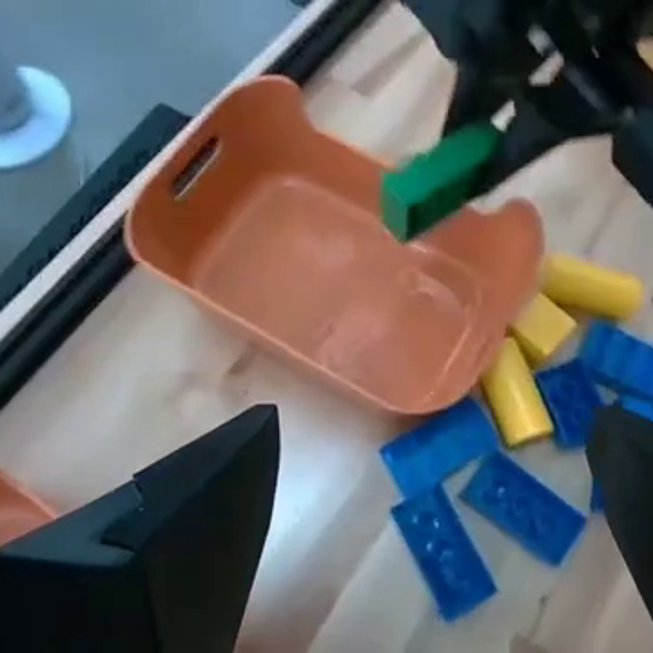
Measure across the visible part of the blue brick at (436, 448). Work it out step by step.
Actual span ≈ 6.6 cm
Opposite edges: (391, 476), (489, 417)
Apparent span = √((489 − 391)² + (476 − 417)²) = 114 px
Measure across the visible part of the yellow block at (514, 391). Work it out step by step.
Actual span ≈ 3.0 cm
Opposite edges: (488, 403), (534, 383)
Apparent span = √((534 − 488)² + (403 − 383)²) = 50 px
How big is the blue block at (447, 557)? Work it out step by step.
Actual span ≈ 6.3 cm
Opposite edges: (418, 498), (472, 609)
Apparent span = √((472 − 418)² + (609 − 498)²) = 123 px
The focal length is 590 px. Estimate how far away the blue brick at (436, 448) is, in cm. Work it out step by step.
Depth = focal length × actual span / apparent span = 590 × 6.6 / 114 = 34.2 cm
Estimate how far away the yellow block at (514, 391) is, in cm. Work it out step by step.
Depth = focal length × actual span / apparent span = 590 × 3.0 / 50 = 35.4 cm
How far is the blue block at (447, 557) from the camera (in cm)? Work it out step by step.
Depth = focal length × actual span / apparent span = 590 × 6.3 / 123 = 30.2 cm
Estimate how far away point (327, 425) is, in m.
0.357
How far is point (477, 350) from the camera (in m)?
0.339
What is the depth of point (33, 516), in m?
0.324
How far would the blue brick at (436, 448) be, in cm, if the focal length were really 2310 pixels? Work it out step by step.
Depth = focal length × actual span / apparent span = 2310 × 6.6 / 114 = 133.7 cm
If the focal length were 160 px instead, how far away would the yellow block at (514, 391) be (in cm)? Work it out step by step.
Depth = focal length × actual span / apparent span = 160 × 3.0 / 50 = 9.6 cm
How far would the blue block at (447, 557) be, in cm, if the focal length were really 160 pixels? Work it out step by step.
Depth = focal length × actual span / apparent span = 160 × 6.3 / 123 = 8.2 cm
